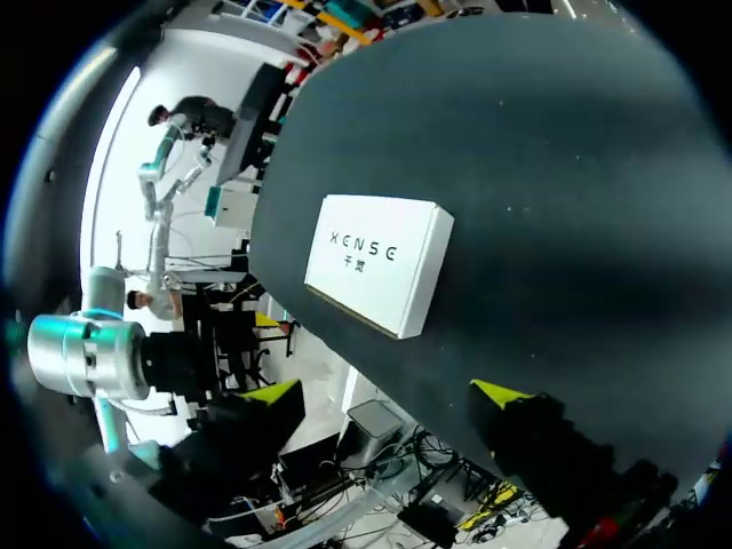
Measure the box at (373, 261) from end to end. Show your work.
Actual size ≈ 15.1 cm
Edge pixels: (358, 317), (392, 198)
Apparent size = √((392 − 358)² + (317 − 198)²) = 124 px
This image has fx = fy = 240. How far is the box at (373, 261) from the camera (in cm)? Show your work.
Distance = focal length × actual size ÷ apparent size = 240 × 15.1 ÷ 124 = 29.2 cm
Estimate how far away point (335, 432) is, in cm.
165.8
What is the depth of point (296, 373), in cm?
202.3
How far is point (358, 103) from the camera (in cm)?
36.8
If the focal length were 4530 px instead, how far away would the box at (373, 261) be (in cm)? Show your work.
Distance = focal length × actual size ÷ apparent size = 4530 × 15.1 ÷ 124 = 551.6 cm
